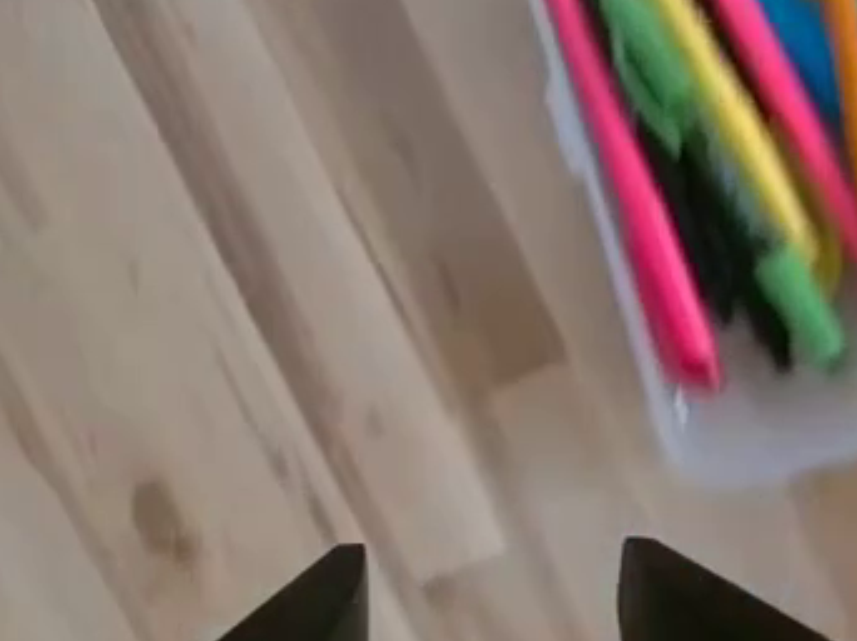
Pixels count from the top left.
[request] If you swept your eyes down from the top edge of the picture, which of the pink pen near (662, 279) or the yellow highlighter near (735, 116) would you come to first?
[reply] The yellow highlighter
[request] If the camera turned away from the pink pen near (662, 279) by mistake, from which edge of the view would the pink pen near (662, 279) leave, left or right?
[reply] Right
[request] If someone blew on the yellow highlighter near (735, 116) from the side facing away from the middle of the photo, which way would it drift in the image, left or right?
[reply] Left
